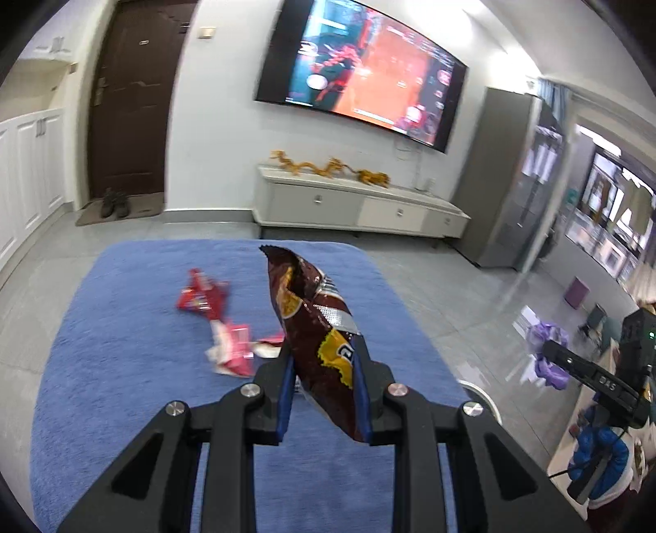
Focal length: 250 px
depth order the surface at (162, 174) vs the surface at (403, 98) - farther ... The surface at (162, 174).
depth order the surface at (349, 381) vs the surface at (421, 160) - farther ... The surface at (421, 160).
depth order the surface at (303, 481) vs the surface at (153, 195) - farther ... The surface at (153, 195).
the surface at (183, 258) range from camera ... 0.41 m.
